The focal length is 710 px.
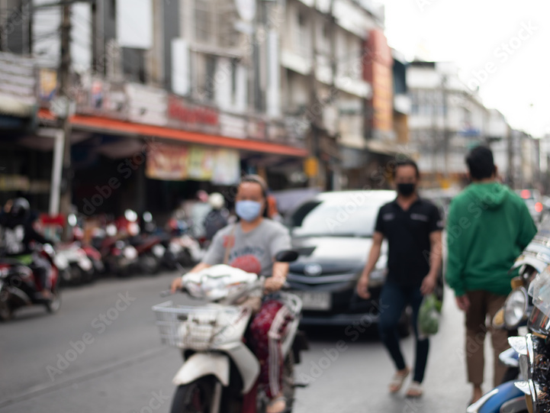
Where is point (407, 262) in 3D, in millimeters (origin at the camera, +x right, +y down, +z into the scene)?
(1065, 453, 5656)

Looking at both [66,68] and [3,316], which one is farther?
[66,68]

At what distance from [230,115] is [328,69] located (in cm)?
1531

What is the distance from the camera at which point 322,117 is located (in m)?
34.5

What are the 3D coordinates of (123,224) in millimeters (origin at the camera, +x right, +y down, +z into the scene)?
(-3644, 424, 17107)

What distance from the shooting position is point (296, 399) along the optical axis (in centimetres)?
568

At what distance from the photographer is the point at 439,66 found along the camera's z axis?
68772 millimetres

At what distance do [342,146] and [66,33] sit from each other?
23998 mm

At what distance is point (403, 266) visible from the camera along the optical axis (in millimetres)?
5668

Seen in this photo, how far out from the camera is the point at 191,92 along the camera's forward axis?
25081 millimetres

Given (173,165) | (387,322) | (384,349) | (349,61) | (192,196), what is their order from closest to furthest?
1. (387,322)
2. (384,349)
3. (173,165)
4. (192,196)
5. (349,61)

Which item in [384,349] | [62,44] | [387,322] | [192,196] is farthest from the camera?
[192,196]

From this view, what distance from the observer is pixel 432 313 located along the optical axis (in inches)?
233

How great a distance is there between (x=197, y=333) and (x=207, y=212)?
1639 centimetres

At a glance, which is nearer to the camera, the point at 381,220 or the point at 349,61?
the point at 381,220

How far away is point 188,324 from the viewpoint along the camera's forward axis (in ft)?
12.8

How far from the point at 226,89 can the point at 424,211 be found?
22560 mm

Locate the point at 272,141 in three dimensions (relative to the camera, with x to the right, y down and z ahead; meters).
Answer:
(-0.09, -2.64, 28.85)

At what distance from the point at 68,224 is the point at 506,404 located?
1377cm

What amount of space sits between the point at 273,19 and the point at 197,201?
12399mm

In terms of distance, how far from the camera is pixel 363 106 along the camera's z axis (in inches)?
1687

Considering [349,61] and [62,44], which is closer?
[62,44]

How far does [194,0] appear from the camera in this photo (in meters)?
25.7
